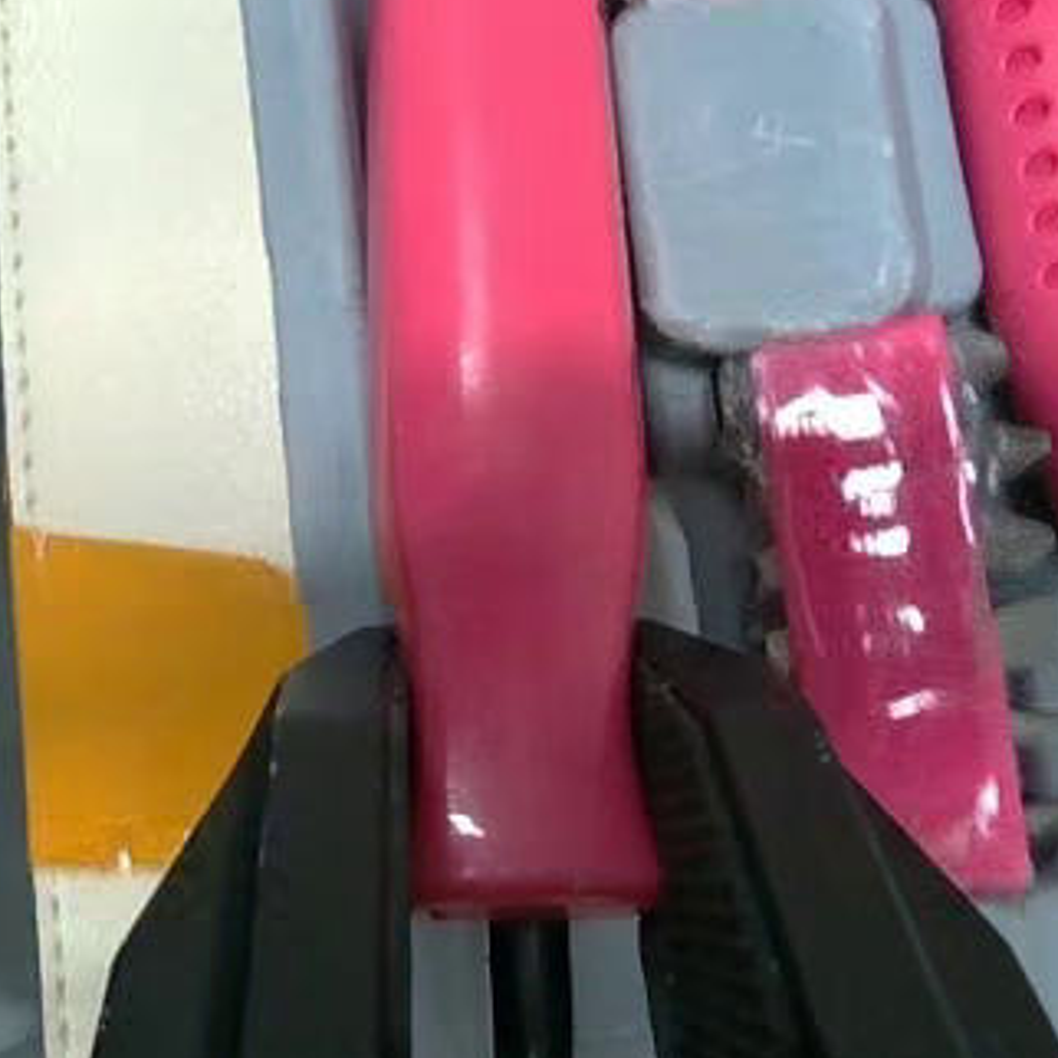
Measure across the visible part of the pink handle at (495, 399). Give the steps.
Actual span ~ 2.0 cm
Edges: (376, 404), (639, 394)
Span in pixels = sqrt((639 - 376)**2 + (404 - 394)**2) = 263 px
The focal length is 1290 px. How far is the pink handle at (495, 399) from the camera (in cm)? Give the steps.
Distance from the camera = focal length * actual span / span in pixels = 1290 * 2.0 / 263 = 9.8 cm
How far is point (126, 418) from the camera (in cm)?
12.9
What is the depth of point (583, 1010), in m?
0.10
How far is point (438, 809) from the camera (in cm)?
8.6
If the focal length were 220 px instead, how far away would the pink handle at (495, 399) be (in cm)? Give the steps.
Distance from the camera = focal length * actual span / span in pixels = 220 * 2.0 / 263 = 1.7 cm
